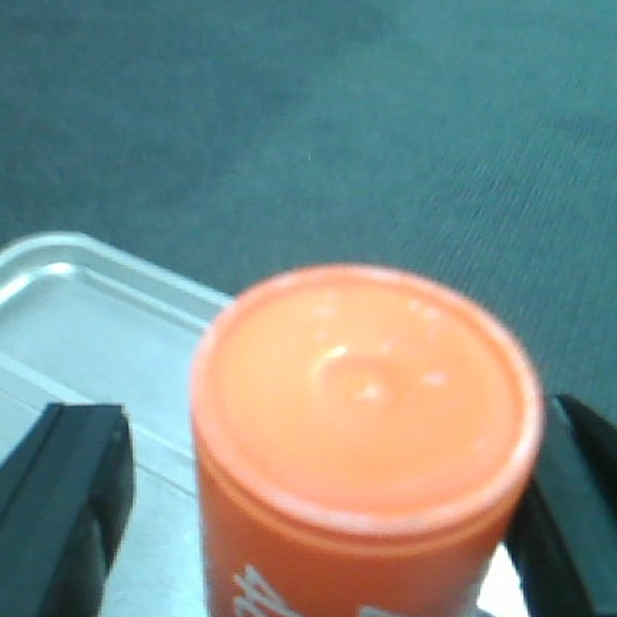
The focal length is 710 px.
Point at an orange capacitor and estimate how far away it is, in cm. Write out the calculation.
Position in the image: (364, 428)
Edges: (193, 443), (541, 443)
Span in pixels = 541 - 193 = 348 px
Actual span ≈ 3.9 cm
Distance = focal length · actual span / span in pixels = 710 · 3.9 / 348 = 8.0 cm
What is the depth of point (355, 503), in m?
0.07
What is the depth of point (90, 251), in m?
0.22
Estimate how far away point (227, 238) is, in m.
0.25
